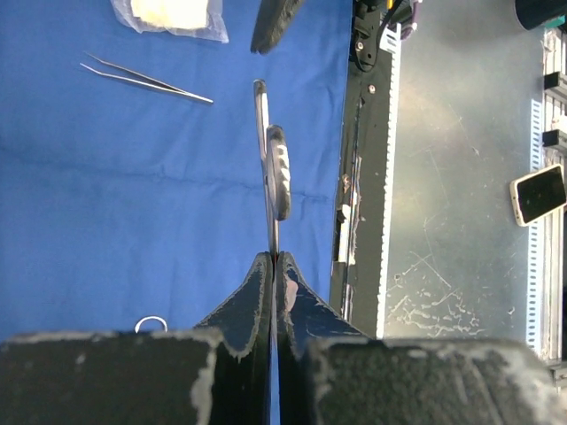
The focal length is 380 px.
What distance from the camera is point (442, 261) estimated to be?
0.549m

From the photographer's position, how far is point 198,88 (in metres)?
0.377

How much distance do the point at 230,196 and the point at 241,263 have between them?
0.228ft

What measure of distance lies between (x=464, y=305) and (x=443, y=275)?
6.7cm

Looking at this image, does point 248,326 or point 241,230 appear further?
point 241,230

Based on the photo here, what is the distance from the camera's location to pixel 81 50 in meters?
0.325

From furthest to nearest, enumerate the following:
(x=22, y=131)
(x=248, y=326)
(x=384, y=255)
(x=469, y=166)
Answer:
1. (x=469, y=166)
2. (x=384, y=255)
3. (x=22, y=131)
4. (x=248, y=326)

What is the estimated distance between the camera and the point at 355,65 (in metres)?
0.483

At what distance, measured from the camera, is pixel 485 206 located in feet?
1.989

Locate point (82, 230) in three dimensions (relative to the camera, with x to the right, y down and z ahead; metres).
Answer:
(-0.169, 0.015, 0.319)

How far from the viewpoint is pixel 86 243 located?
1.049 ft

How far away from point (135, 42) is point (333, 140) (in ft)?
0.769

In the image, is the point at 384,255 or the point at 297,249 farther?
the point at 384,255

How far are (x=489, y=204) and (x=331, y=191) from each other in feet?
1.039

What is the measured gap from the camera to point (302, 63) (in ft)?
1.448

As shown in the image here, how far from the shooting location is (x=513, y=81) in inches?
26.11

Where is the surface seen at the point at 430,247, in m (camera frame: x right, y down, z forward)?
(0.205, 0.049, 0.538)
